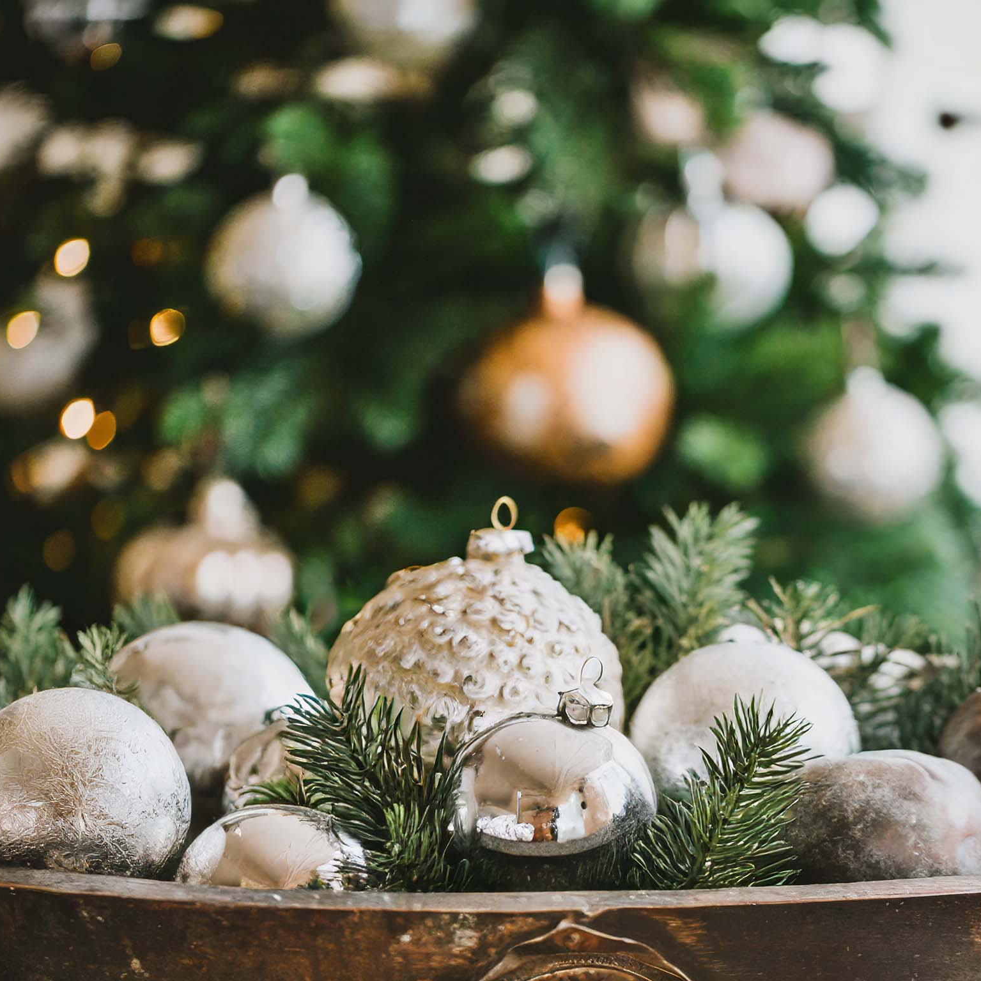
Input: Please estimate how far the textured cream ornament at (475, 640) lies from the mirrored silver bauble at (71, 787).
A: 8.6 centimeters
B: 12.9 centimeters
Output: B
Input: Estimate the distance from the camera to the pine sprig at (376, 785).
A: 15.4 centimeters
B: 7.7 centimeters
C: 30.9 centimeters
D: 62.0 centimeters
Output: D
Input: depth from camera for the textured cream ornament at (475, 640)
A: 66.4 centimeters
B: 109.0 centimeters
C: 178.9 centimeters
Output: A
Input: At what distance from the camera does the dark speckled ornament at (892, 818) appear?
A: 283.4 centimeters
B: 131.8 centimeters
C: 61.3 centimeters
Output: C
